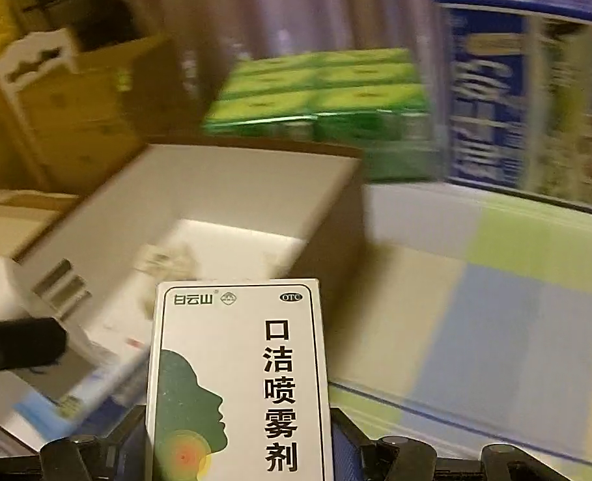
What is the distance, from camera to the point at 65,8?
1536 millimetres

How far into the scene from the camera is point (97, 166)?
1.237m

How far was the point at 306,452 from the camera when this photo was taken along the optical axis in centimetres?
11.6

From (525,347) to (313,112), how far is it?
0.334 metres

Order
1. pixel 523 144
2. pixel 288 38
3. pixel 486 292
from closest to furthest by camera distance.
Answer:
pixel 486 292 < pixel 523 144 < pixel 288 38

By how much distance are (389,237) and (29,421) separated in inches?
15.12

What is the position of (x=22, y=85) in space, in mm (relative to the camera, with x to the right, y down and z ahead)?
(-790, -488, 1231)

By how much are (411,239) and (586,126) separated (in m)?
0.229

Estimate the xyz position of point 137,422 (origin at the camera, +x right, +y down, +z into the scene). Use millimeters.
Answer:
(-40, 46, 113)

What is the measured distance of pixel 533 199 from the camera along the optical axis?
0.515 meters

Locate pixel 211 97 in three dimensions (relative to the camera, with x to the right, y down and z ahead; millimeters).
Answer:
(-325, -579, 1870)

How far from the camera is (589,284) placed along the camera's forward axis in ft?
1.336

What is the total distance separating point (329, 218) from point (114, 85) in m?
0.903

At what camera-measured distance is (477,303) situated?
0.414 meters

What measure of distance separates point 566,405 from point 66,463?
14.16 inches

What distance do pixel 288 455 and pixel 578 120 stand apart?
47.1cm

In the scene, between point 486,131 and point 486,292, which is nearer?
point 486,292

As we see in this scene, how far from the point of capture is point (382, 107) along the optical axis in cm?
53.0

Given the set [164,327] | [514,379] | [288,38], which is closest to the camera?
[164,327]

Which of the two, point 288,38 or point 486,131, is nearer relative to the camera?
point 486,131

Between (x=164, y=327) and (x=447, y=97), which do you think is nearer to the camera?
(x=164, y=327)

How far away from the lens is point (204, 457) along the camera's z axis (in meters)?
0.113

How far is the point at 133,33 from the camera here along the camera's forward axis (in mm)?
1808
